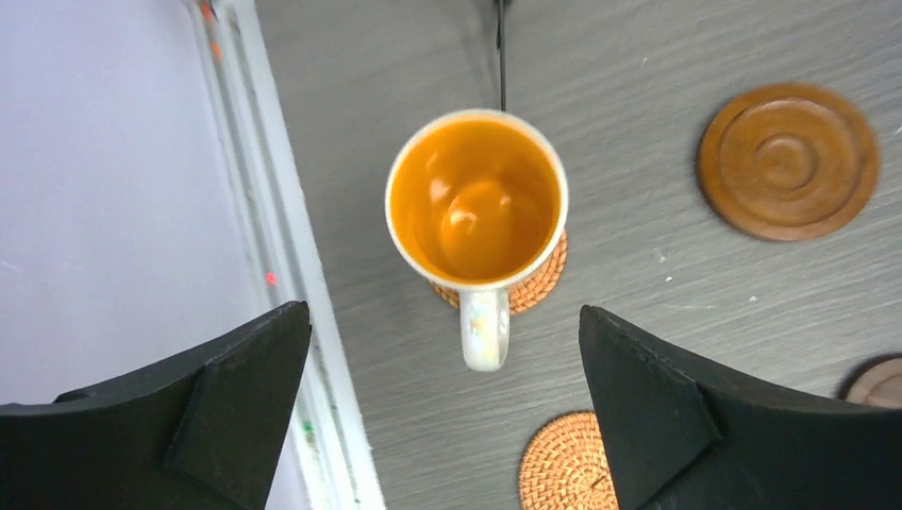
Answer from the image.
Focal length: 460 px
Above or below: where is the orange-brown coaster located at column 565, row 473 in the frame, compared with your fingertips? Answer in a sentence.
In the frame, the orange-brown coaster located at column 565, row 473 is below the fingertips.
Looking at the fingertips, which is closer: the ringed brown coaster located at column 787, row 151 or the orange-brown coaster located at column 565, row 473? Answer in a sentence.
Between the ringed brown coaster located at column 787, row 151 and the orange-brown coaster located at column 565, row 473, the end effector is closest to the orange-brown coaster.
